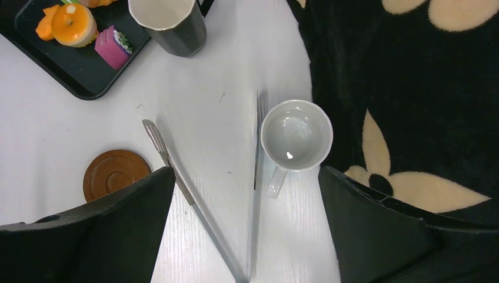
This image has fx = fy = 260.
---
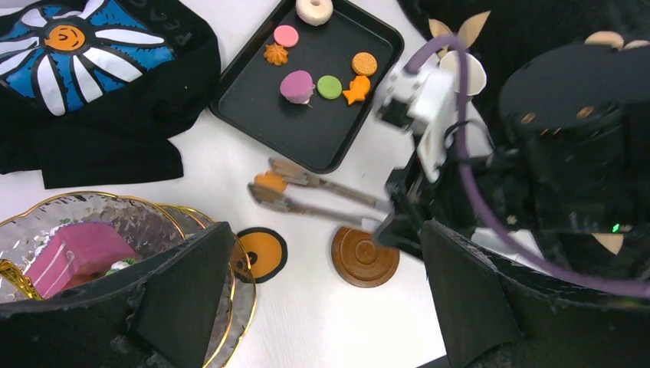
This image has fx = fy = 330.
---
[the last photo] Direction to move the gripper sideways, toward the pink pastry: left.
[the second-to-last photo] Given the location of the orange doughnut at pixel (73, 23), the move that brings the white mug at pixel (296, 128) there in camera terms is 34.6 cm left, 16.3 cm up and 0.7 cm forward.
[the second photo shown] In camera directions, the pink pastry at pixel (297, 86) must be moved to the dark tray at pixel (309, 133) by 2.0 cm right, 7.5 cm down and 1.9 cm forward.
